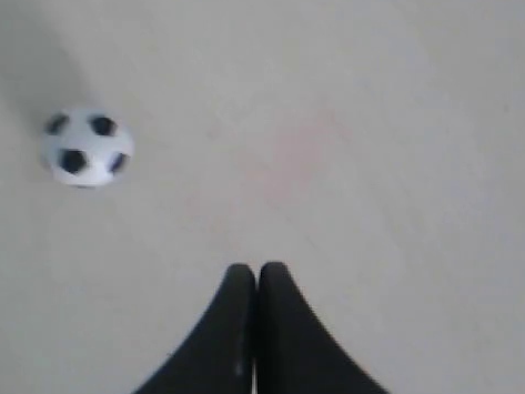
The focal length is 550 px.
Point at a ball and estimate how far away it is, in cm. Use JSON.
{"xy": [88, 143], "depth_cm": 21.3}
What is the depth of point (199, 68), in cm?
26.9
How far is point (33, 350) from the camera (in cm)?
22.9
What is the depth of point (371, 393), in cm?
7.1
